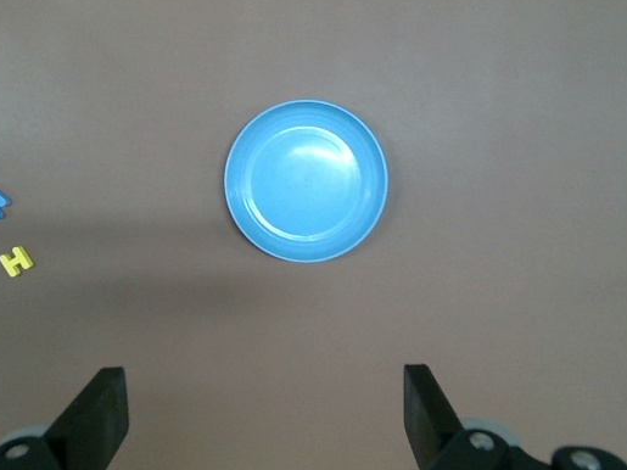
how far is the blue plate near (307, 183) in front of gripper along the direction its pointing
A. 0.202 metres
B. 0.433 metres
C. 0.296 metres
B
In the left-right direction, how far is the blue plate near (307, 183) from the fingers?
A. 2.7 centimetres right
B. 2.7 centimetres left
A
